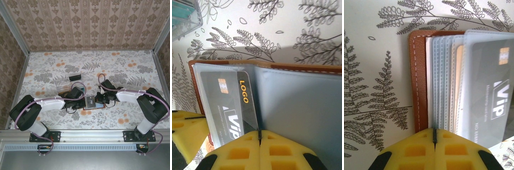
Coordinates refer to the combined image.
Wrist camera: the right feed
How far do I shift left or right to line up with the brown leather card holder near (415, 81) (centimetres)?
Best guess: 1.2 cm left.

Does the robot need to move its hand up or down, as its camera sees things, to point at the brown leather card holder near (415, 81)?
Up, toward the brown leather card holder near (415, 81).

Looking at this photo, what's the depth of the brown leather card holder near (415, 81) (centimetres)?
Maybe 8.0 cm.

